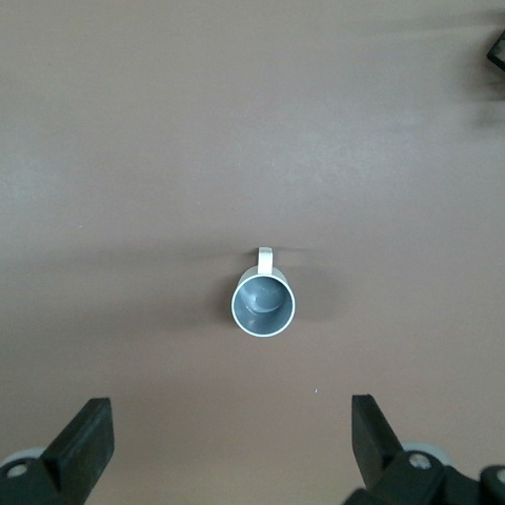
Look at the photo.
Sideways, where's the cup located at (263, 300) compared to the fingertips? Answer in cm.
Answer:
It comes to 2.0 cm right.
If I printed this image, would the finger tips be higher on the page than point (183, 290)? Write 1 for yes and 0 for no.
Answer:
0.
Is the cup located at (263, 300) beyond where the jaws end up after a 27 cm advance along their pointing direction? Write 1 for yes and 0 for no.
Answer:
1
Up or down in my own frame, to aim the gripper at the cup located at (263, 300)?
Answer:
You'd move down.
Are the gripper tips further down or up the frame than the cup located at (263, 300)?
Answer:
The gripper tips are further down in the frame.
